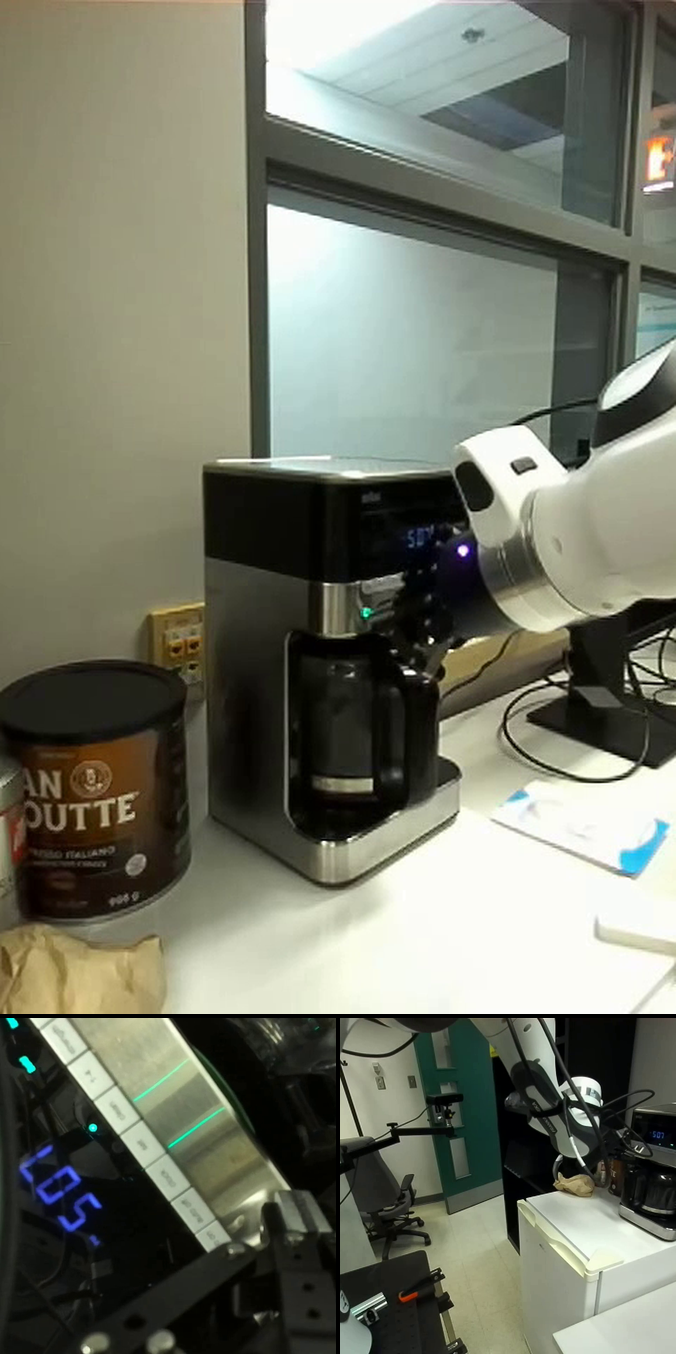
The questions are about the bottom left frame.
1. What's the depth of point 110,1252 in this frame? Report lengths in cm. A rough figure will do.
Approx. 16 cm
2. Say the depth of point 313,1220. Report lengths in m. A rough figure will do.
Approx. 0.14 m
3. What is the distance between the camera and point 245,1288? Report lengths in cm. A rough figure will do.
Approx. 12 cm
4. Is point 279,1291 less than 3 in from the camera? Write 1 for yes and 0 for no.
0
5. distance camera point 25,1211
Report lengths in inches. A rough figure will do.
Approx. 6 in
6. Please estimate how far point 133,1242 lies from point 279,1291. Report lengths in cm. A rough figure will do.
Approx. 8 cm
